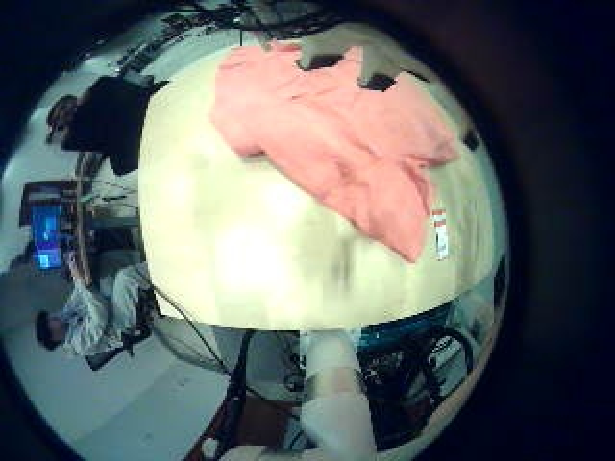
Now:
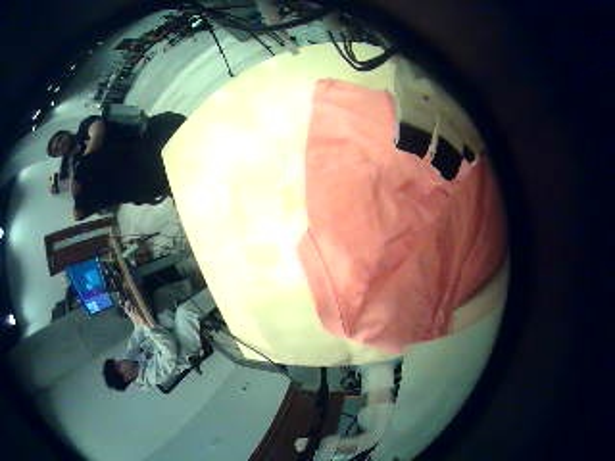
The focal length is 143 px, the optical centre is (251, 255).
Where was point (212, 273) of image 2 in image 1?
[146, 192]
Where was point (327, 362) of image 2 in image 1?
[254, 320]
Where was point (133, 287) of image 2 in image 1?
[81, 237]
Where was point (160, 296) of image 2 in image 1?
[106, 260]
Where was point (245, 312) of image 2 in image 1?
[164, 237]
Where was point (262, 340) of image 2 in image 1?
[177, 281]
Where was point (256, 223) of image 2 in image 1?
[197, 133]
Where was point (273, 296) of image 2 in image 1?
[195, 208]
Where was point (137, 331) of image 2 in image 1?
[76, 293]
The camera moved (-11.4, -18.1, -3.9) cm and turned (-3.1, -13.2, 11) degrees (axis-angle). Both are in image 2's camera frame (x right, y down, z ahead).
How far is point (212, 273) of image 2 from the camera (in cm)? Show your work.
Match in image 1: (146, 192)
Lens distortion: too large to triangulate
Depth ≈ 38.6 cm
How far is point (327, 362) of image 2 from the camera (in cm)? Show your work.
Match in image 1: (254, 320)
Lens distortion: too large to triangulate
Depth ≈ 29.5 cm
